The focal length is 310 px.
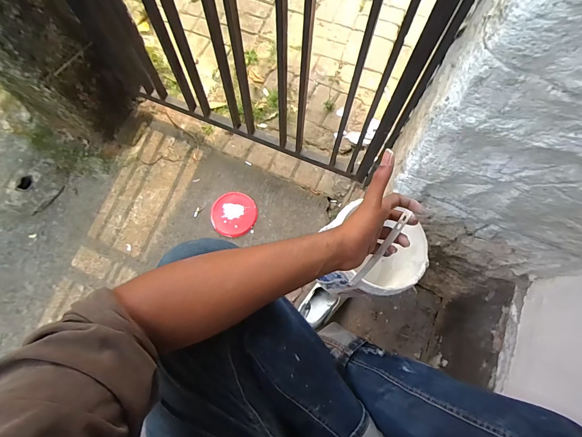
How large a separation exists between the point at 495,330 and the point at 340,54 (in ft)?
4.380

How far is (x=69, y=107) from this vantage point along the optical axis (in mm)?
1133

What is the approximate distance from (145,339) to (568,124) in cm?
54.4

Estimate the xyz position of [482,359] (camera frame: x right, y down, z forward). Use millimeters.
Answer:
(494, 366, 788)

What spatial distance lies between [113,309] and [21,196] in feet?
4.457

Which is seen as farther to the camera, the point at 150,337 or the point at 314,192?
the point at 314,192

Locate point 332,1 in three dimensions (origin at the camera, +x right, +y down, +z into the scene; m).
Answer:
(0.214, -1.117, 1.611)

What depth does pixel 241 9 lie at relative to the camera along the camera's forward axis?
5.020 ft

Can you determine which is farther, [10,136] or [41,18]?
[10,136]

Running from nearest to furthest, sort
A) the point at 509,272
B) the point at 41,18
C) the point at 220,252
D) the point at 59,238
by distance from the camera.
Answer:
1. the point at 220,252
2. the point at 509,272
3. the point at 41,18
4. the point at 59,238

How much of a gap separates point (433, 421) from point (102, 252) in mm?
1234

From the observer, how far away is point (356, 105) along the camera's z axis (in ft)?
4.644

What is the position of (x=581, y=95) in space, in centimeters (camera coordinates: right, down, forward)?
(32.0, -13.5, 34.3)

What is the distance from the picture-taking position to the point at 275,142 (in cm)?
117.2

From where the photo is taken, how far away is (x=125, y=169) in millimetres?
1312

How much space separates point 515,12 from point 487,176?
25.2 cm

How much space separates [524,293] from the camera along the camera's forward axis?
0.762 meters

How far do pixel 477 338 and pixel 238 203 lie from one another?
3.039 feet

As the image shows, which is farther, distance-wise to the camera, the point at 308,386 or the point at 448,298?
the point at 448,298

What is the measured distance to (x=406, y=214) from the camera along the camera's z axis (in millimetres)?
485

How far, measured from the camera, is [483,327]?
82.5cm

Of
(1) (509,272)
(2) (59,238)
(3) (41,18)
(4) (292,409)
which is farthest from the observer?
(2) (59,238)

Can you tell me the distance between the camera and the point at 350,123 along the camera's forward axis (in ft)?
4.585
